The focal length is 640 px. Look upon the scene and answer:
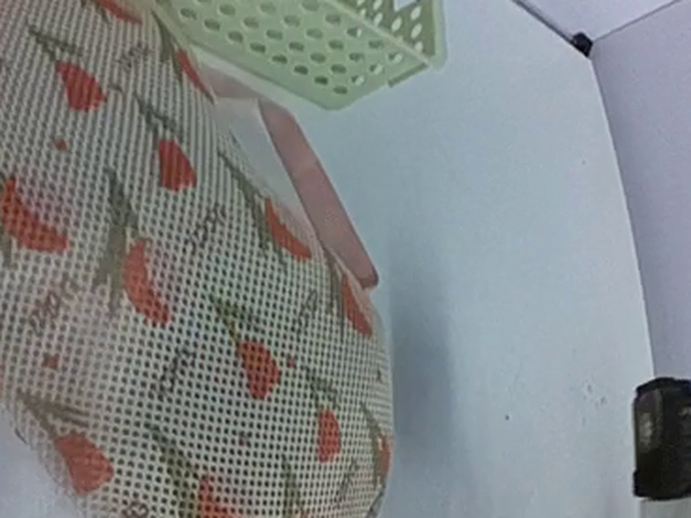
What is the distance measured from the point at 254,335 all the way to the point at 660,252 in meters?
0.60

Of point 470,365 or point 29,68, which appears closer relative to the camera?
point 29,68

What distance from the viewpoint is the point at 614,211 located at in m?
0.65

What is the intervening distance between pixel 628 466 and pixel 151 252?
1.648 feet

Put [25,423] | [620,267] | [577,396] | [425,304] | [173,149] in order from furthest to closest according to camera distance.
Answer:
[620,267] > [577,396] > [425,304] > [173,149] > [25,423]

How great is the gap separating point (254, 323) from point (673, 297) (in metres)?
0.59

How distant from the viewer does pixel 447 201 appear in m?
0.45

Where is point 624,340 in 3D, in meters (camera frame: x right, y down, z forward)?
(0.274, 0.081, 0.590)

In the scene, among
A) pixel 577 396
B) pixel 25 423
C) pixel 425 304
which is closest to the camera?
pixel 25 423

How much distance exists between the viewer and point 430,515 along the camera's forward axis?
359 mm

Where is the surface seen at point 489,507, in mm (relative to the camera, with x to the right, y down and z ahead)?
(96, 163, 396)

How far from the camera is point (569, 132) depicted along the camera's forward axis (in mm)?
629

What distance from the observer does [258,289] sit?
0.24 metres

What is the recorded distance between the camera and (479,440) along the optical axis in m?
0.41

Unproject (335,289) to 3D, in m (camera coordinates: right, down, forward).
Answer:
(-0.004, 0.013, 0.271)

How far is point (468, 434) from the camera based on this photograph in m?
0.40

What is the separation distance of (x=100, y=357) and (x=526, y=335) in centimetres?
35.3

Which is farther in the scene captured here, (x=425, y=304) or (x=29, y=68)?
(x=425, y=304)

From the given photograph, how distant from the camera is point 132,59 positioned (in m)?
0.23

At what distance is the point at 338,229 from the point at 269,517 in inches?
7.44

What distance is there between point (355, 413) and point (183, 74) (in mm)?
159

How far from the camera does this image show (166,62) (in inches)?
9.84

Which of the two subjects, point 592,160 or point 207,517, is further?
point 592,160
